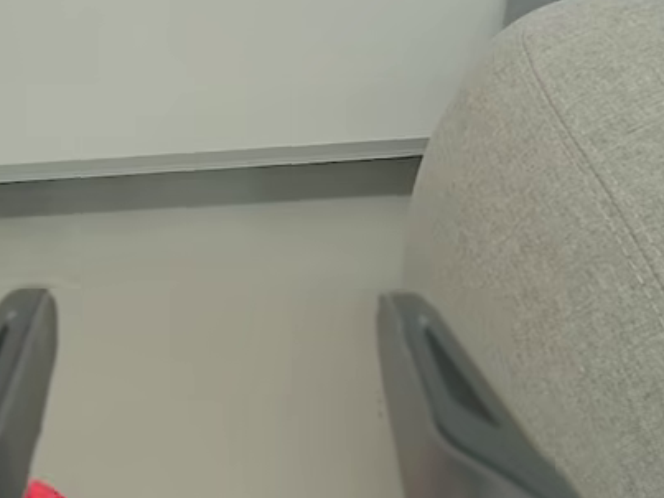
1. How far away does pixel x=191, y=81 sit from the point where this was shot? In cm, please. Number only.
74.8
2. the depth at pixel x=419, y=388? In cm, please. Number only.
9.4
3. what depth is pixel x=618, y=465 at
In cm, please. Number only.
25.8
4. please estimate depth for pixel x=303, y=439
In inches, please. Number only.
25.3
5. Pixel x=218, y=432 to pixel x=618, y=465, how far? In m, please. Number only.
0.434
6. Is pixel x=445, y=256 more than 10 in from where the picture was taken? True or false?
true
